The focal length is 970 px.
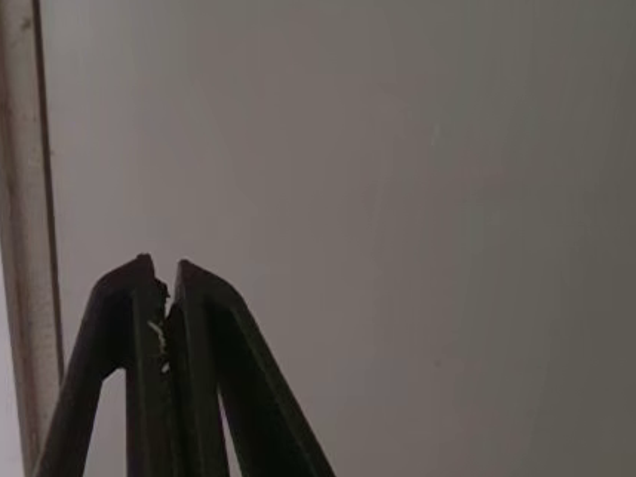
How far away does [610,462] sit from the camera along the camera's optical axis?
83.4cm

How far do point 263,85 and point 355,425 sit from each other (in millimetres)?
311

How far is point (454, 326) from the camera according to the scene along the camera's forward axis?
0.759m

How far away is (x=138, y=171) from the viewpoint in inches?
26.92

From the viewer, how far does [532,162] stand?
68.1cm

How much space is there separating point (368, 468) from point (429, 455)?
5.1 cm

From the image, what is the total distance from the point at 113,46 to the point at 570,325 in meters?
0.381

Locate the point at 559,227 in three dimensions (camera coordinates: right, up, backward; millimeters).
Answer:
(155, 5, -709)

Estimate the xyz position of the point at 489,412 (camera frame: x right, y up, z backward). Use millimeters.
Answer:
(130, -138, -808)

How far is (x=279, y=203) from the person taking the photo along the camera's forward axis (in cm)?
69.8

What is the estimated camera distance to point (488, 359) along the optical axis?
30.51 inches

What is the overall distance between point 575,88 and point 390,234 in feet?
0.483

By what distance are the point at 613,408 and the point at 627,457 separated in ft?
0.190

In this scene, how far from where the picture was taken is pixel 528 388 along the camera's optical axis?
0.793 meters

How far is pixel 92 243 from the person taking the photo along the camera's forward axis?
71.9 centimetres

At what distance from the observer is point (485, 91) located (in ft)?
2.137

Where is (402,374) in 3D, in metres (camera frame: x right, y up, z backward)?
(0.062, -0.106, -0.785)

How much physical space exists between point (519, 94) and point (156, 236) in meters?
0.257
